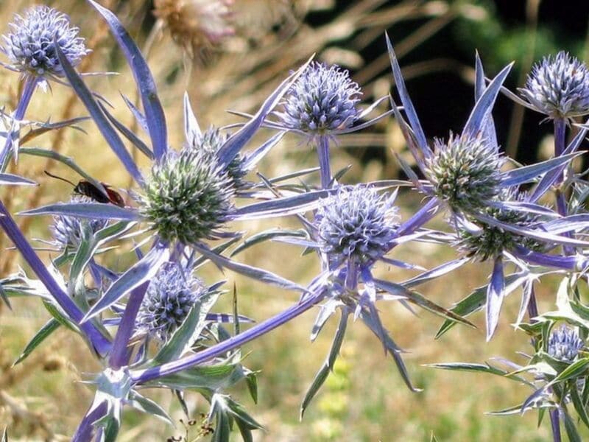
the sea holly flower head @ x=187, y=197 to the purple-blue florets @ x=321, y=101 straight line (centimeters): 5
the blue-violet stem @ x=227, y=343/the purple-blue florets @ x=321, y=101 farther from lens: purple-blue florets
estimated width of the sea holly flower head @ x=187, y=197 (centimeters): 2
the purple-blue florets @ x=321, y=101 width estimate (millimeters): 20
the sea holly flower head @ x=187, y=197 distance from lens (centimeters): 27
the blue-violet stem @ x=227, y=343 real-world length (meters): 0.04
